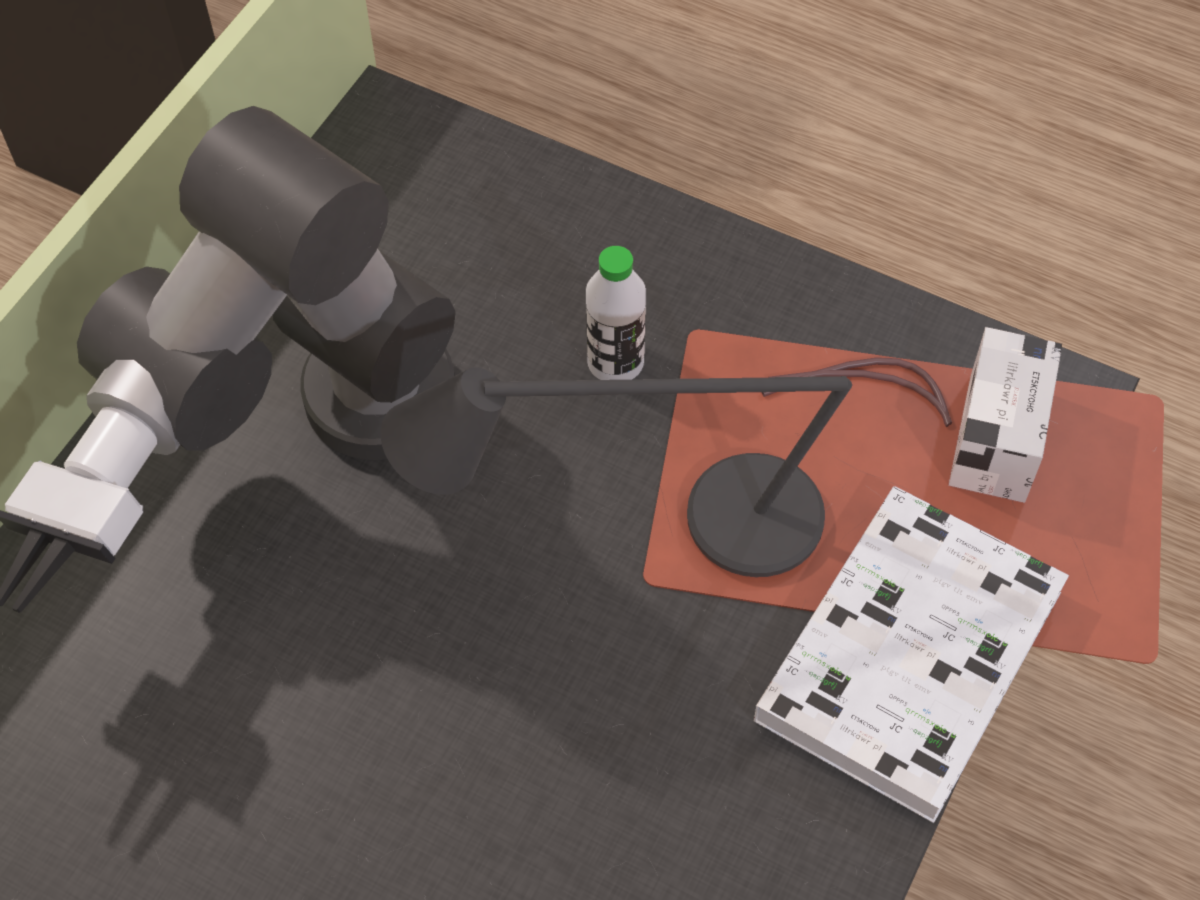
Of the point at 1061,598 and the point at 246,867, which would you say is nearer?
the point at 246,867

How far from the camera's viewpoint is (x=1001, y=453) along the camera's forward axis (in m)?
1.602

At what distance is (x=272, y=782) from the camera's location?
5.015 feet

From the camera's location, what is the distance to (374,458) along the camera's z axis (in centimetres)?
168.4

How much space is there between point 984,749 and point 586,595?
0.906 metres

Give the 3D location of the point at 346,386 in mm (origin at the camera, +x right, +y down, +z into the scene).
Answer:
(-229, -57, 1646)

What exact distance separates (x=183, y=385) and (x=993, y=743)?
1.280 metres

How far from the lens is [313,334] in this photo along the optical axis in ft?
5.184

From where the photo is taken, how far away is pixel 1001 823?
227.6cm

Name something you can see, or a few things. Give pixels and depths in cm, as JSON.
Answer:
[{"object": "book", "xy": [911, 652], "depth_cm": 154.7}, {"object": "bottle", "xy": [615, 317], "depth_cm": 164.0}]

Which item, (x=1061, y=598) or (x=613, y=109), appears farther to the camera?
(x=613, y=109)

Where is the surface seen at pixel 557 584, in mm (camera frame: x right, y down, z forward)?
(-38, 120, 1623)

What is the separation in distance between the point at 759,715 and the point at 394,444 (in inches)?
15.30

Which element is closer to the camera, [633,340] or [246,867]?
[246,867]

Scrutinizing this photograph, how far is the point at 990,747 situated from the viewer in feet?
7.637

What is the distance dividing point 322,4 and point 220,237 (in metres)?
0.492

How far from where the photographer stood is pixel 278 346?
175.8 cm

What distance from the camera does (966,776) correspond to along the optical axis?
7.571ft
